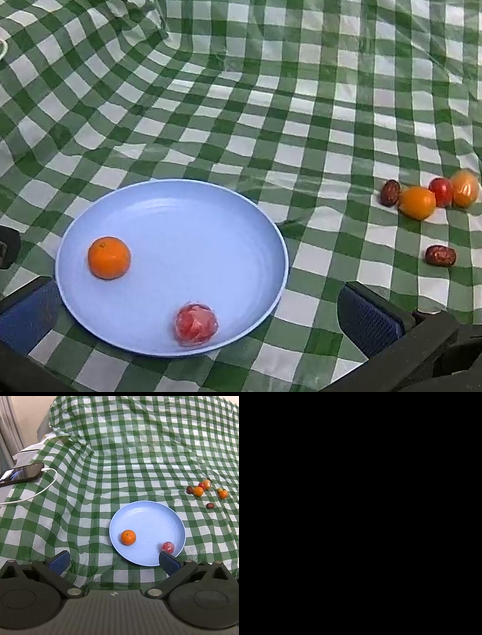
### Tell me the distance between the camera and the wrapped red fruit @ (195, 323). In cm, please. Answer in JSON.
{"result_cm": 30.9}

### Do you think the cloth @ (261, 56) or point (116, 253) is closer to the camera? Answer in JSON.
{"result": "point (116, 253)"}

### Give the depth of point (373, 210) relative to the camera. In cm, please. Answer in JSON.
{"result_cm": 45.8}

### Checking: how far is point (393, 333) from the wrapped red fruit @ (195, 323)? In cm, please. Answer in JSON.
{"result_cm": 23.0}

